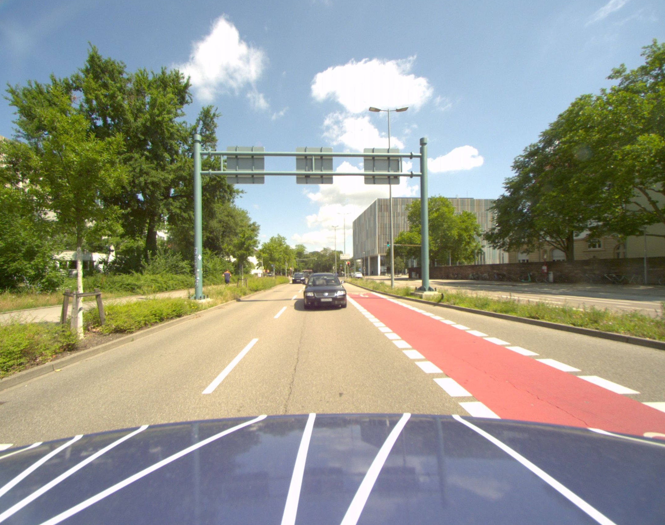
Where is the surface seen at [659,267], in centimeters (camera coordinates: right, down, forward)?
(2503, 47, 2352)

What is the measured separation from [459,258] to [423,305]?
4697 centimetres

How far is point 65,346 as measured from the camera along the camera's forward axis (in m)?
4.97

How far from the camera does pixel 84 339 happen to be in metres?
6.28

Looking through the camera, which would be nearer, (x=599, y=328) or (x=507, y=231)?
(x=599, y=328)

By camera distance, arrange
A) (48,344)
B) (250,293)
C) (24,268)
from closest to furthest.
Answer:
1. (48,344)
2. (24,268)
3. (250,293)

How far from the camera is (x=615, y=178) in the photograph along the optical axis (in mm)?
19934

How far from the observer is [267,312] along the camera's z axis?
37.9ft

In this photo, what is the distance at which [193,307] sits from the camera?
404 inches

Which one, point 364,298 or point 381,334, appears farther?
point 364,298

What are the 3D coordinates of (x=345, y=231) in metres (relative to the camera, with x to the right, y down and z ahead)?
(2.01, -5.68, 51.95)

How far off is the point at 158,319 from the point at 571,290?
92.4 feet

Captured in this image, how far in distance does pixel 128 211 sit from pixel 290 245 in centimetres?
5873

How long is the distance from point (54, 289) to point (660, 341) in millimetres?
21759

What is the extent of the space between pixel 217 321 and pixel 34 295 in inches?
433

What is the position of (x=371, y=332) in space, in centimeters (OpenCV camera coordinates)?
(98, 185, 733)

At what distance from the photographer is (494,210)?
3312 centimetres

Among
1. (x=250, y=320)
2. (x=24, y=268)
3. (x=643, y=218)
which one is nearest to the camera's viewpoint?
(x=250, y=320)

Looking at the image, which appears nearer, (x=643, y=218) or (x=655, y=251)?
(x=643, y=218)

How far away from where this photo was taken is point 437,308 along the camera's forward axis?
11074 millimetres

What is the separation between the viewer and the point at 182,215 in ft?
70.7

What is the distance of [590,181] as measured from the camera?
23827 millimetres

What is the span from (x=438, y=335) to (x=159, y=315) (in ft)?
25.8
